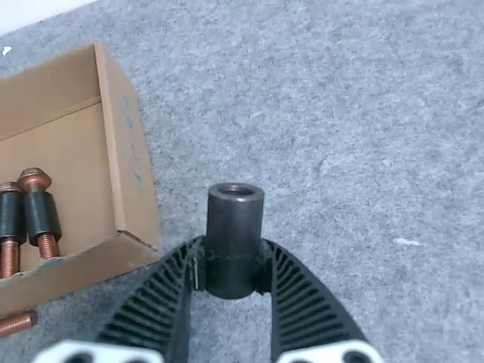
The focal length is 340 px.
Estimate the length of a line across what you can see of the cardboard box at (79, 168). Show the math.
Actual span ≈ 16.3 cm
Endpoints: (79, 50), (79, 288)
Span in the image = 288 − 50 = 238 px
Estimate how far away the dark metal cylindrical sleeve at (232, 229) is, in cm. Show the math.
Actual span ≈ 4.1 cm
Endpoints: (228, 298), (236, 183)
Span in the image = √((236 − 228)² + (298 − 183)²) = 115 px
Distance = focal length × actual span ÷ span in the image = 340 × 4.1 ÷ 115 = 12.1 cm
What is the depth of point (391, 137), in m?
0.22
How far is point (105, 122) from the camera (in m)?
0.20
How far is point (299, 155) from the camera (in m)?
0.23
